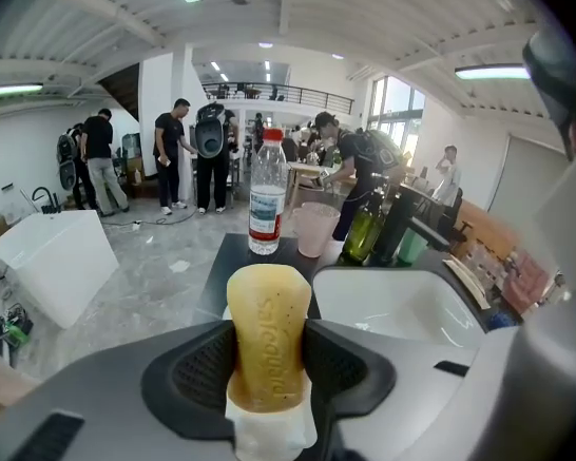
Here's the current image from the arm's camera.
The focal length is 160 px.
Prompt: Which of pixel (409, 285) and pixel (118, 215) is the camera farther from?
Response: pixel (118, 215)

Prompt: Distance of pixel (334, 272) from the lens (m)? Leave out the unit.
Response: 0.34

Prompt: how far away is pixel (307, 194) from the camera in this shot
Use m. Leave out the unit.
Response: 3.17

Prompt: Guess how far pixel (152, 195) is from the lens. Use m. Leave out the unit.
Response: 2.59

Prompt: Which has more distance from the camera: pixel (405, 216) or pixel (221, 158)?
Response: pixel (221, 158)

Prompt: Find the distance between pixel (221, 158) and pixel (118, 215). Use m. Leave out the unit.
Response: 2.08

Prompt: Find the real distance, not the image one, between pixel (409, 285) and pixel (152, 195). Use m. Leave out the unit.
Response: 3.93

